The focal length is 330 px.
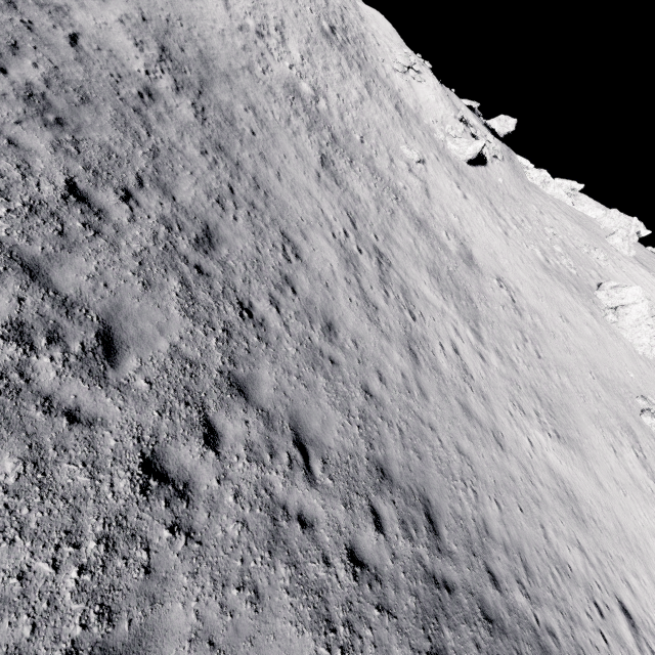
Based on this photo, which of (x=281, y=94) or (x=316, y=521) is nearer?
(x=316, y=521)

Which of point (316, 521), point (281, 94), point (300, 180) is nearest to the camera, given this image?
point (316, 521)

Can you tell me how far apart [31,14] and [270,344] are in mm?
10929

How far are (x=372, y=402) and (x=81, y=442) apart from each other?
666 cm

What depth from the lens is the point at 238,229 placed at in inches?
380

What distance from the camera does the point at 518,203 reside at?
34.9 m

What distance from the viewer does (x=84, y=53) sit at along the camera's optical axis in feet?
30.6

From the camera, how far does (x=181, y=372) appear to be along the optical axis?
6.11m

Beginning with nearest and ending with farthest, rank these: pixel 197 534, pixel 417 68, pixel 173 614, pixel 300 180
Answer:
1. pixel 173 614
2. pixel 197 534
3. pixel 300 180
4. pixel 417 68

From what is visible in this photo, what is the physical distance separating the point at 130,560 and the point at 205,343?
3.70 meters

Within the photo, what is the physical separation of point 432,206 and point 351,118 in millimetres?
8155

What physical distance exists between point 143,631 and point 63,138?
30.6 ft

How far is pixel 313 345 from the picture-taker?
29.5 ft

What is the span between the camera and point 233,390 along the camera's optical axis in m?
6.61

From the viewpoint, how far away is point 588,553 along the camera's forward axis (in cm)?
1194

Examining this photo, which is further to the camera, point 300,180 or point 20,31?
point 300,180

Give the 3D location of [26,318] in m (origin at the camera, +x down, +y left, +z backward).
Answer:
(-0.13, 4.57, -4.97)

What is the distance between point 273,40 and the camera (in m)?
20.1

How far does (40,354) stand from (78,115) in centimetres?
665

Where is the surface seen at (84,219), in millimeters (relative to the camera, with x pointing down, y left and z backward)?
(-2155, 4850, -6535)

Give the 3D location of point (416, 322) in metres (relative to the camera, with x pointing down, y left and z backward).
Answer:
(-0.19, -3.73, -13.80)

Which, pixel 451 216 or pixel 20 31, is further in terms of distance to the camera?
pixel 451 216

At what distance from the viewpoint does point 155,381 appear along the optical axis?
18.7 feet
